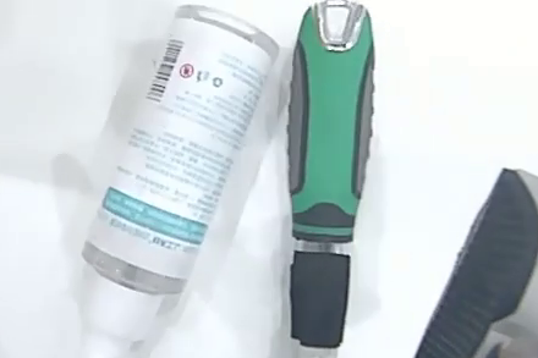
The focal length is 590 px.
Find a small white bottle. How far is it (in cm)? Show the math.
Pixel: (198, 106)
Opposite edges: (109, 184), (208, 225)
Size in the image = √((208 - 109)² + (225 - 184)²) = 107 px
Real size ≈ 3.7 cm
Distance = focal length · real size / size in the image = 590 · 3.7 / 107 = 20.4 cm
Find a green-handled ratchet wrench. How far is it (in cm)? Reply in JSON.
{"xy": [328, 102], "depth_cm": 19.9}
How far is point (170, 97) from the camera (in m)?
0.195
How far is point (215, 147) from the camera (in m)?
0.200
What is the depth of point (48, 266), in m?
0.231
